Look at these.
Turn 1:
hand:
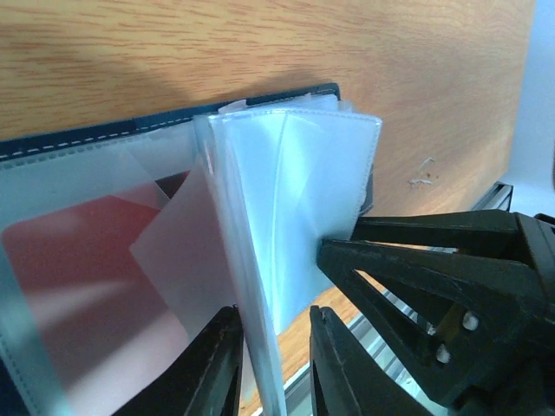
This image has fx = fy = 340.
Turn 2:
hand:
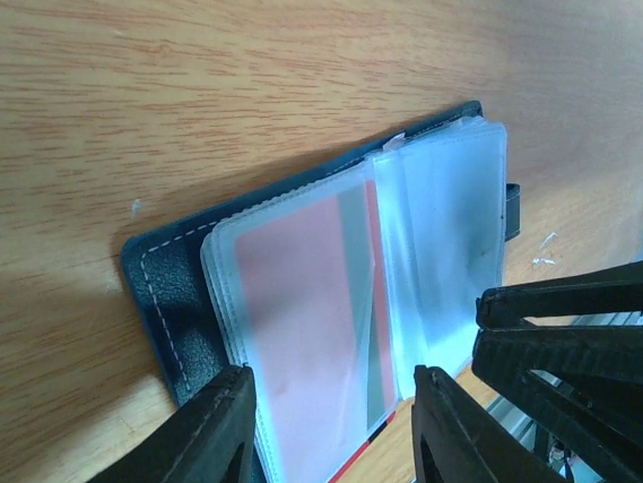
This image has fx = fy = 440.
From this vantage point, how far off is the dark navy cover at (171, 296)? About 9.8 centimetres
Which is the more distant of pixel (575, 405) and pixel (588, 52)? Pixel (588, 52)
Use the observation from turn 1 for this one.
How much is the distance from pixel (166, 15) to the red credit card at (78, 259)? About 7.3 centimetres
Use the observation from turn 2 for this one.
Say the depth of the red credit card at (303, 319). About 12.1 centimetres
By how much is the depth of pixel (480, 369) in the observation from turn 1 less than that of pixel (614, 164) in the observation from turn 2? 26.3 centimetres
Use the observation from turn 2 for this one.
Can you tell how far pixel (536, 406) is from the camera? About 12.8 centimetres
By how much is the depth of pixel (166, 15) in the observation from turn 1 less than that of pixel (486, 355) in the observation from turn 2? 3.4 centimetres
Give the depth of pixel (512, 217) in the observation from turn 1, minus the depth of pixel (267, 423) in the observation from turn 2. 3.6 centimetres
